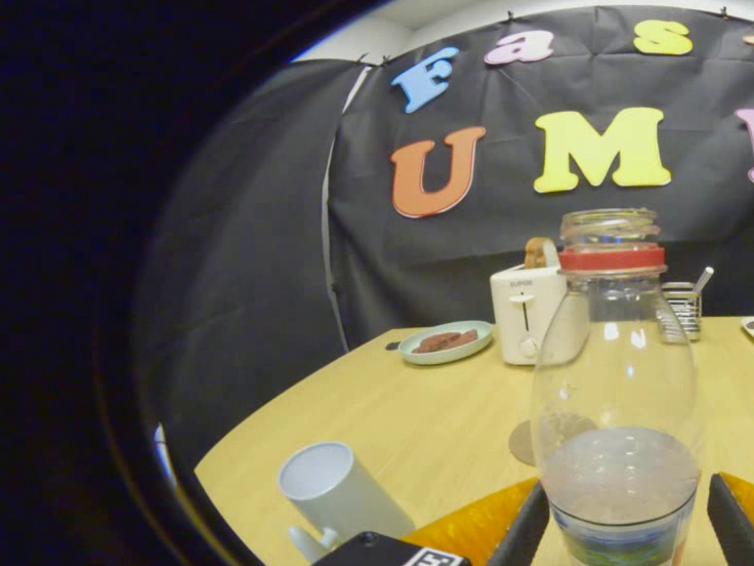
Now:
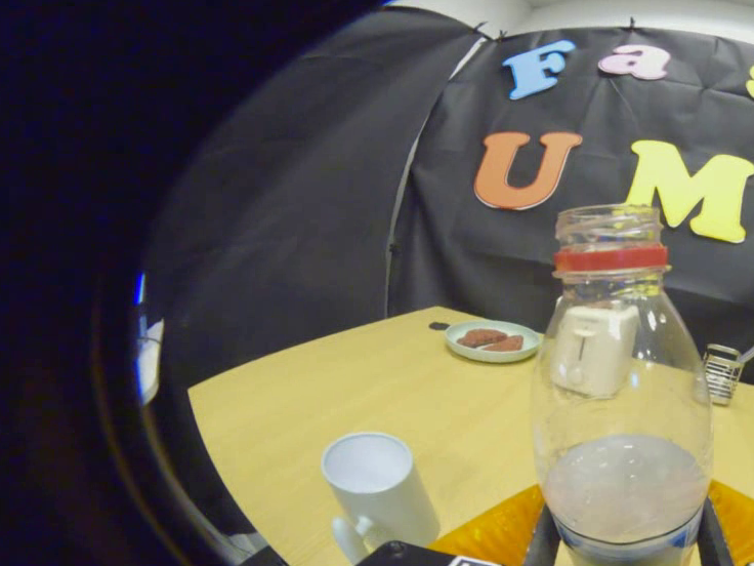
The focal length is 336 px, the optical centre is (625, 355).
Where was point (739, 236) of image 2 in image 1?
[664, 178]
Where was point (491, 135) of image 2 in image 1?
[396, 151]
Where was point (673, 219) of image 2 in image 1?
[595, 179]
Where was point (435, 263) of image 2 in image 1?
[377, 287]
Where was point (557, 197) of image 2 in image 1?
[476, 189]
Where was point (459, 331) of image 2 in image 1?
[413, 343]
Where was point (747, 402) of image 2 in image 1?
[718, 333]
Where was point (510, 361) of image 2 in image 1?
[466, 356]
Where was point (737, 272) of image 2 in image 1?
[673, 211]
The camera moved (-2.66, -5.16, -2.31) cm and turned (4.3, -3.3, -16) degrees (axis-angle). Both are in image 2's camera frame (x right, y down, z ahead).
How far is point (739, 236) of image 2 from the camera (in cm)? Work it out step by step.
Same point in image 1: (664, 178)
Lens distortion: too large to triangulate
Estimated depth ≈ 77.6 cm
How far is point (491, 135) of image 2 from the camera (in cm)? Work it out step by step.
Same point in image 1: (396, 151)
Lens distortion: too large to triangulate
Estimated depth ≈ 81.2 cm
